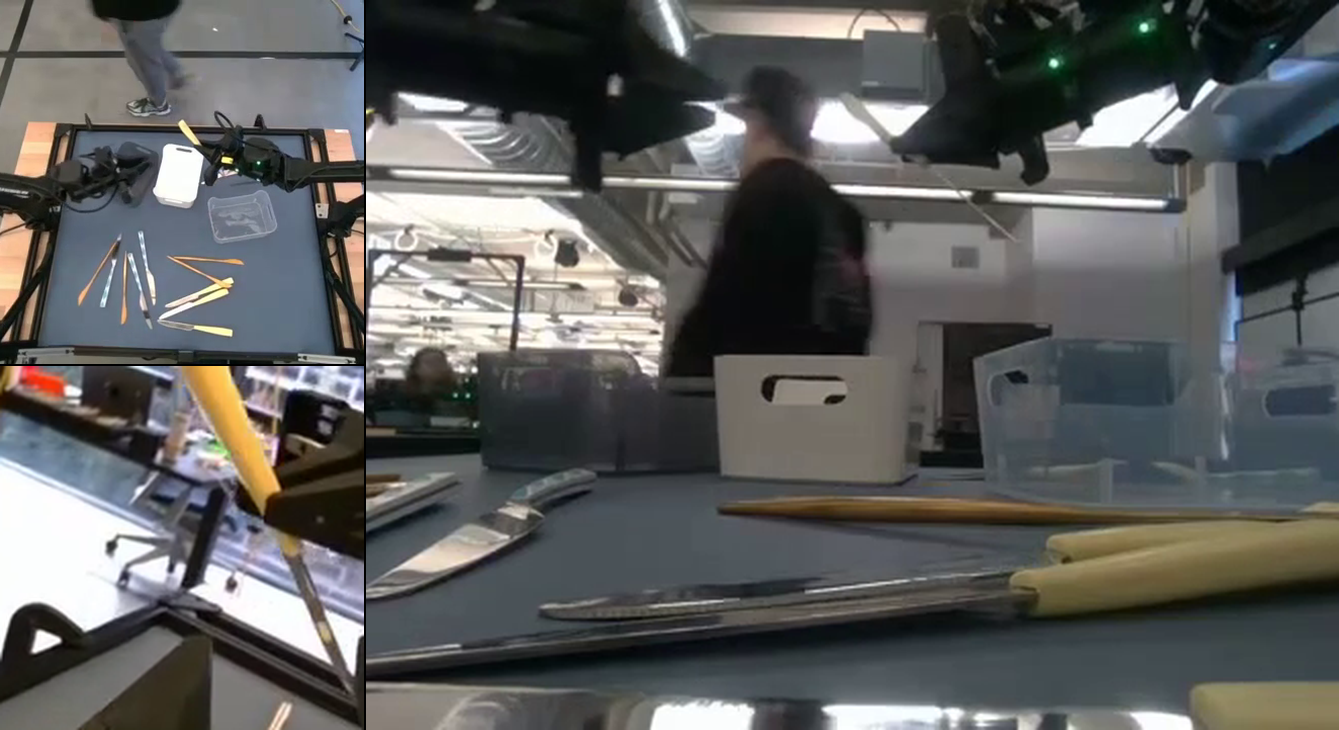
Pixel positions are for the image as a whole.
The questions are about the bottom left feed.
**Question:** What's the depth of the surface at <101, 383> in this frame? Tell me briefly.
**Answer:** 2.4 meters, roughly.

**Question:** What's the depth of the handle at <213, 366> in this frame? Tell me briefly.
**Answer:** 0.2 meters, roughly.

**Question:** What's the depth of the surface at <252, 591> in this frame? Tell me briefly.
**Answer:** 3.3 meters, roughly.

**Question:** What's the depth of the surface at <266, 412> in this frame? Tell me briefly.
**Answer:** 3.6 meters, roughly.

